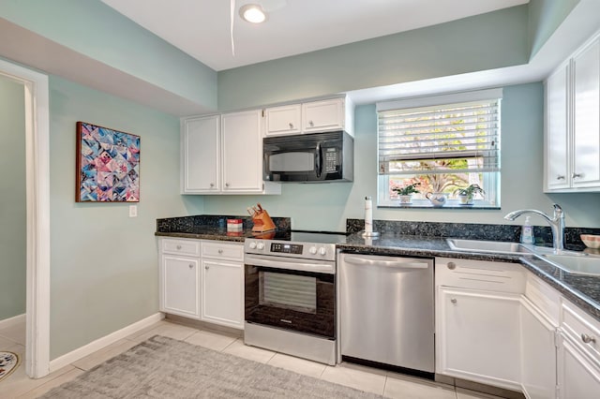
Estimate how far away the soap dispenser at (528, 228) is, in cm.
215.6
